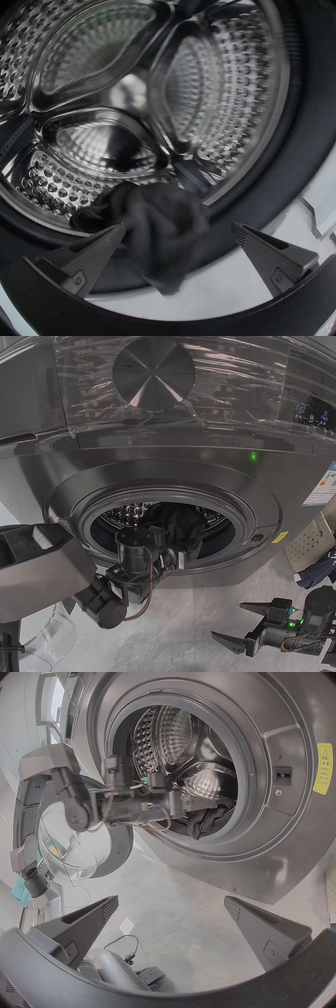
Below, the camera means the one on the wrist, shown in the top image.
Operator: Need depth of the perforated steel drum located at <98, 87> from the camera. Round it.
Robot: 0.18 metres
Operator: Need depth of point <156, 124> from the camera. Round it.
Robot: 0.27 metres
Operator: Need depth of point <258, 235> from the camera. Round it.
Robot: 0.06 metres
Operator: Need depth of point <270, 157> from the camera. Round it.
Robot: 0.10 metres
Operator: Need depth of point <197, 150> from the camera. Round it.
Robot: 0.37 metres
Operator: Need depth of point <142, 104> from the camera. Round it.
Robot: 0.23 metres
